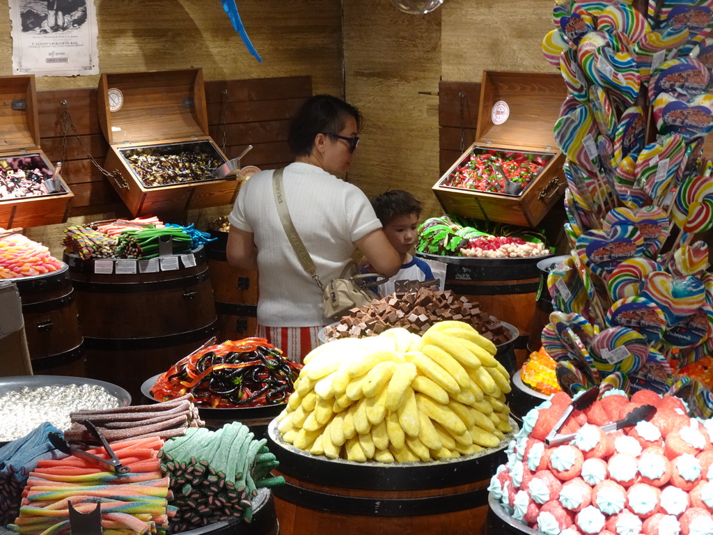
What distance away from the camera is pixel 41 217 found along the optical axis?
527cm

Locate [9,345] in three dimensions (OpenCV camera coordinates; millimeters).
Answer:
(-1449, 327, 3623)

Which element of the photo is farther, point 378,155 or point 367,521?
point 378,155

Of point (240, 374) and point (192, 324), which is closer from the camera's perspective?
point (240, 374)

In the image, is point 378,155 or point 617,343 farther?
point 378,155

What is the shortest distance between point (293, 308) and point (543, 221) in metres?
2.26

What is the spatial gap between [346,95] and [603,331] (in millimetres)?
5194

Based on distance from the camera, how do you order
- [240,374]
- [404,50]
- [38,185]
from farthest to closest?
[404,50]
[38,185]
[240,374]

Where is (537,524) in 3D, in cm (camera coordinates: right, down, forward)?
(37, 53, 180)

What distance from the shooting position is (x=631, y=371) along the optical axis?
221cm

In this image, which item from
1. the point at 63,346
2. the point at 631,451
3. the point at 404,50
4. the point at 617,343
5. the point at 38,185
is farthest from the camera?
the point at 404,50

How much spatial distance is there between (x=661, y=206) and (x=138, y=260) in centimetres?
326

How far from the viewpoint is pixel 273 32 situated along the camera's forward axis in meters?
6.71

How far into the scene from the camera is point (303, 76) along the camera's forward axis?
22.5 ft

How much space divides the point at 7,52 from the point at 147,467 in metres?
4.28

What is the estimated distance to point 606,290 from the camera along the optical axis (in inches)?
88.5

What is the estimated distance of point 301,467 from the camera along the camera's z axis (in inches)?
87.8

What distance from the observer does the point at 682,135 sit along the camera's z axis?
6.73 ft

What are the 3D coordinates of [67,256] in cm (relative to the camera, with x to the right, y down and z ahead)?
(-164, -6, 493)

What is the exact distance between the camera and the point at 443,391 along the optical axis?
7.29ft

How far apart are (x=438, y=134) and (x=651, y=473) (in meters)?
4.70

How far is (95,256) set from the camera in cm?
487

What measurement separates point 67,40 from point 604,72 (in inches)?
177
